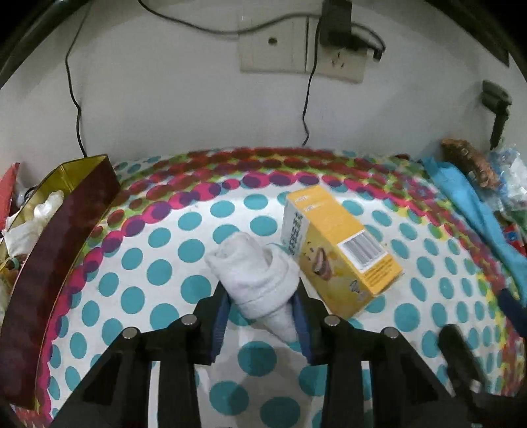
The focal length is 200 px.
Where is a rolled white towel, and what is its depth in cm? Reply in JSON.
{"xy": [255, 280], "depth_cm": 9.8}
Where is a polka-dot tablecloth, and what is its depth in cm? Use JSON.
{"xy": [184, 250], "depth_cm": 16.5}
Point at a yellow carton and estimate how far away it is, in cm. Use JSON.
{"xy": [339, 244], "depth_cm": 10.6}
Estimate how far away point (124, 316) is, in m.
0.12
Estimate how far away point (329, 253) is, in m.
0.11
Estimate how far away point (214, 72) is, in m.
0.20
